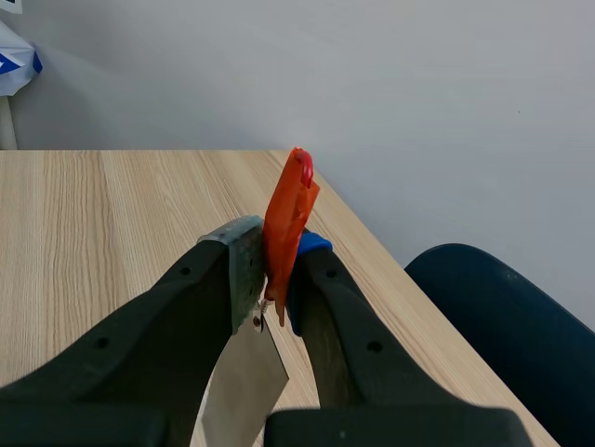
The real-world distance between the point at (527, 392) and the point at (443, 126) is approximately 0.49 meters.
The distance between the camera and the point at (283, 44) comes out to 0.67 meters.
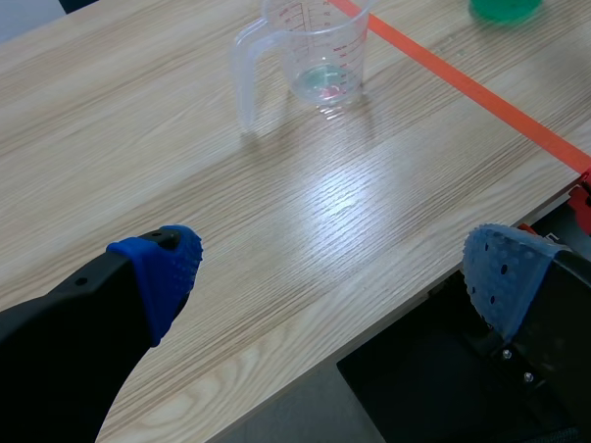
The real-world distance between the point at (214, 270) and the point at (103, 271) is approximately 0.22 meters.
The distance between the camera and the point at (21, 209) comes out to 0.36 meters.
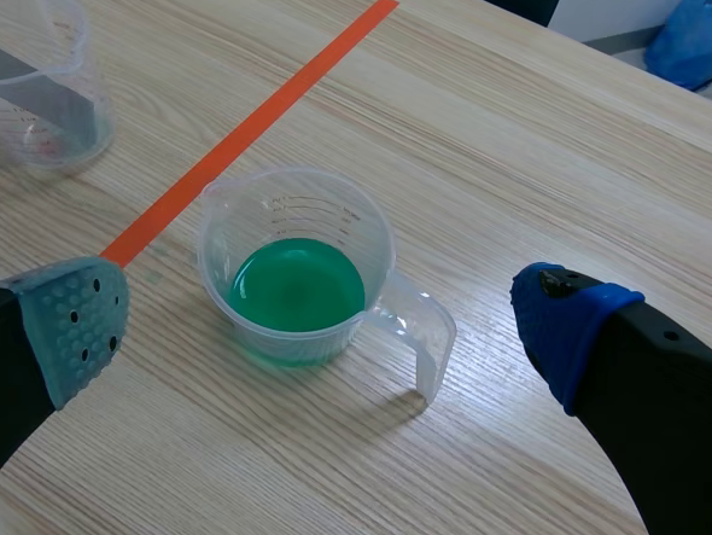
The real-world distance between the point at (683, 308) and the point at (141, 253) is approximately 0.38 meters.
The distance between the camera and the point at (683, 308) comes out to 0.33 meters.
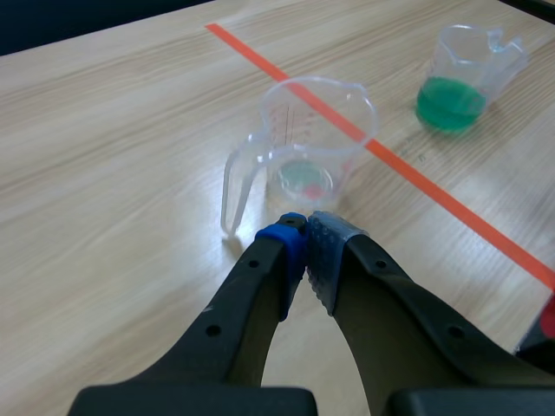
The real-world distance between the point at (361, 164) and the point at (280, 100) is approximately 0.12 meters.
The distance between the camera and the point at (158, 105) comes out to 0.38 meters.
